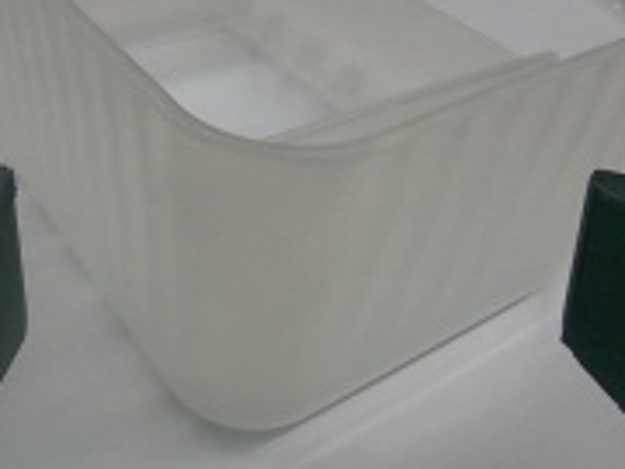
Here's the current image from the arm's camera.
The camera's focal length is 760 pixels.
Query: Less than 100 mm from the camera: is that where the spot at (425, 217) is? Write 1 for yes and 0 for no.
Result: 0
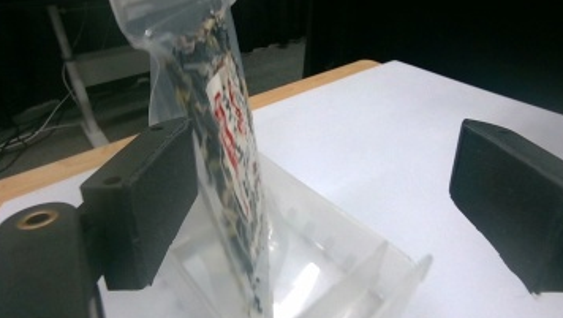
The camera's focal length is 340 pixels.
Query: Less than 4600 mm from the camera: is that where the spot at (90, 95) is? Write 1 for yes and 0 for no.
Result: 1
